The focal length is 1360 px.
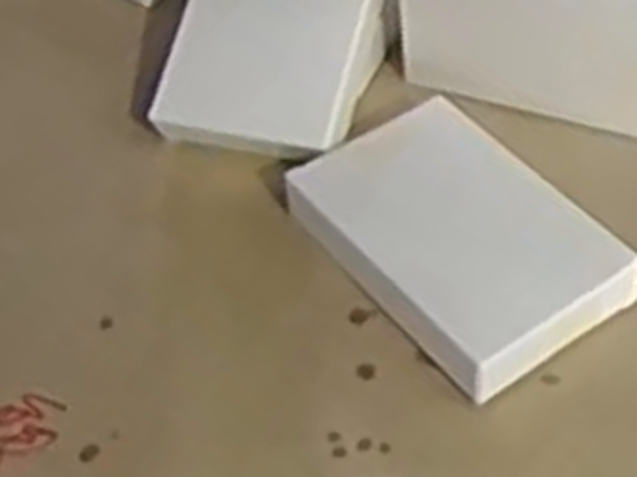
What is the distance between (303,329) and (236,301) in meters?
0.03

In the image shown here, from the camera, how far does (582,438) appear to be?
431mm

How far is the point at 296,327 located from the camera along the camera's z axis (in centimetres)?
47.5

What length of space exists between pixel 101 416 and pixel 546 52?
0.21 meters

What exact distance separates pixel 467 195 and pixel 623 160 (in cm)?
6.9

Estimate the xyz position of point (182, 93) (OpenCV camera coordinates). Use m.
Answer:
(-0.051, -0.055, 0.523)

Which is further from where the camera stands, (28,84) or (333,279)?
(28,84)

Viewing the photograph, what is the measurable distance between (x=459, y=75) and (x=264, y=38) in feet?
0.25

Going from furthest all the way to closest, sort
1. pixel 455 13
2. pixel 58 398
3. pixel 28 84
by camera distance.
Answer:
1. pixel 28 84
2. pixel 455 13
3. pixel 58 398

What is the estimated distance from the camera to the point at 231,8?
524 millimetres

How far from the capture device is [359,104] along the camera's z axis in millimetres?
535

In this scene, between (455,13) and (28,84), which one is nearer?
(455,13)

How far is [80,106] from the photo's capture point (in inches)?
22.35

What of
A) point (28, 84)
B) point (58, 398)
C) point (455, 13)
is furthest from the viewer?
point (28, 84)

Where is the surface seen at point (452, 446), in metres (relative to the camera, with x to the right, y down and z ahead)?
(0.042, 0.065, 0.434)

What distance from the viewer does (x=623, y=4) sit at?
0.49 m

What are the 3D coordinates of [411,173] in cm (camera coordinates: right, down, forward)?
(3.4, -2.4, 49.5)

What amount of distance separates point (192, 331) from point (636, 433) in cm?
15.5

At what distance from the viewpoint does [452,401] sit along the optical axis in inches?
17.57

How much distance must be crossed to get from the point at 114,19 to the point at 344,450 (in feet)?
0.79

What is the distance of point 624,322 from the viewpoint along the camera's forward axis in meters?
0.46

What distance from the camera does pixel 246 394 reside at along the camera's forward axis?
0.46m
